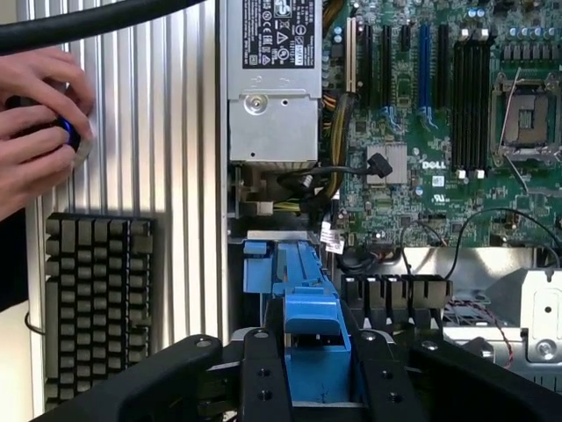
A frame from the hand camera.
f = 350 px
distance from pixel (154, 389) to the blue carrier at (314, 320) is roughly 5.1 centimeters
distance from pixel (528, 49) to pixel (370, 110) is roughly 18.3 centimeters
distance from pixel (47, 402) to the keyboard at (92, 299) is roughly 13.9 centimeters
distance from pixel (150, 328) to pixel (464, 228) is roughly 38.5 centimeters
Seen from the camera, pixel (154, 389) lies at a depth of 8.3 centimeters.
